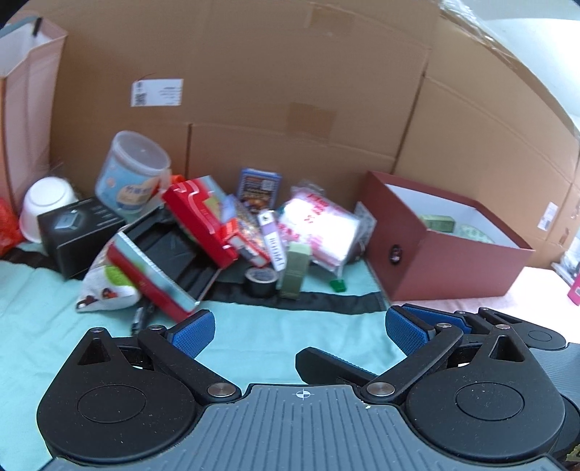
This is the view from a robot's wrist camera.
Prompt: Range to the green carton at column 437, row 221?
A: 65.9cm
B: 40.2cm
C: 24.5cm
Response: B

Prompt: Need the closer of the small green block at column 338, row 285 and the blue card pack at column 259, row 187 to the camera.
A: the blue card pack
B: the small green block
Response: B

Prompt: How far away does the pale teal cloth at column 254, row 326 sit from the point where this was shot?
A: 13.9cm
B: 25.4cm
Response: B

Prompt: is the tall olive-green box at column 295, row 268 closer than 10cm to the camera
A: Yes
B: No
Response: B

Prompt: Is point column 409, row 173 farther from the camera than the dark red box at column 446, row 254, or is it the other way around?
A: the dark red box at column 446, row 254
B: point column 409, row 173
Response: B

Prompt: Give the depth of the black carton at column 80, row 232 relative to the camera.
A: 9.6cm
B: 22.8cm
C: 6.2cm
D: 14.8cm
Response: B

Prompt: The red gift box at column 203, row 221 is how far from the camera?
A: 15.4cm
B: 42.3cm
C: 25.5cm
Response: C

